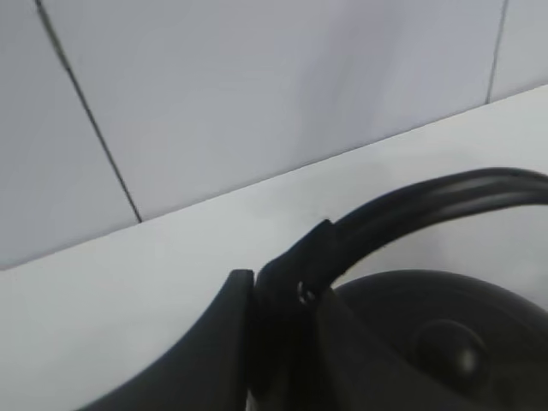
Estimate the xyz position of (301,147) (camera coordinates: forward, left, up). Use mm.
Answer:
(471, -33, 44)

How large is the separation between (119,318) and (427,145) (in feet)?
1.171

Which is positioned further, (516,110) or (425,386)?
(516,110)

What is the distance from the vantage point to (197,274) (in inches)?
14.85

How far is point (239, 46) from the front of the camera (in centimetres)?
38.0

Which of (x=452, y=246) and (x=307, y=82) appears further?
(x=307, y=82)

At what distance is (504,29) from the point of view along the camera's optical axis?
0.469 m

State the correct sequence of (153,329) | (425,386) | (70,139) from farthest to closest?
(70,139), (153,329), (425,386)

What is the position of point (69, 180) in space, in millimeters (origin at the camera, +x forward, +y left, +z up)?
(404, 192, 6)

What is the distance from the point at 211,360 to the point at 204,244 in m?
0.340

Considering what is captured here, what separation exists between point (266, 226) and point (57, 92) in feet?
0.710

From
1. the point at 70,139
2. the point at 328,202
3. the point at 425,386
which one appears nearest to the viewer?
the point at 425,386

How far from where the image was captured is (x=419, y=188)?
0.308 ft

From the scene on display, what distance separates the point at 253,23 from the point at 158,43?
0.275 ft

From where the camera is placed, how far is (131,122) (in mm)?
389

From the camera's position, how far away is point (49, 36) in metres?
0.328

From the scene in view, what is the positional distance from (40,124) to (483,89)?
47.8 cm

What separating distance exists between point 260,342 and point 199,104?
32.8cm

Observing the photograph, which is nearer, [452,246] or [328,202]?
[452,246]

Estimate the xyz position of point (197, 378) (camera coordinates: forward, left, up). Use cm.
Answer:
(6.7, 1.2, -3.0)

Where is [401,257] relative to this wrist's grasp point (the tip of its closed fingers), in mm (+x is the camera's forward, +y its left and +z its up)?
(227, -106, -26)

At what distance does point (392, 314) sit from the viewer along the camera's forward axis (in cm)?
14.7

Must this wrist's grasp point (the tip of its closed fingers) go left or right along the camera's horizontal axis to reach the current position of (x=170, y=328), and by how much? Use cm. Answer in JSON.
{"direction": "left", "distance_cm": 8.0}

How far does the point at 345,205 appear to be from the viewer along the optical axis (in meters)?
0.415

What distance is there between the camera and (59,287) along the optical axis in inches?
15.64

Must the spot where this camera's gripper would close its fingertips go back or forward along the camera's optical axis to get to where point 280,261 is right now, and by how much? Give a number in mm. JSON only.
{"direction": "back", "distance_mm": 18}

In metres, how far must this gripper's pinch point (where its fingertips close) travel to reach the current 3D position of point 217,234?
0.301
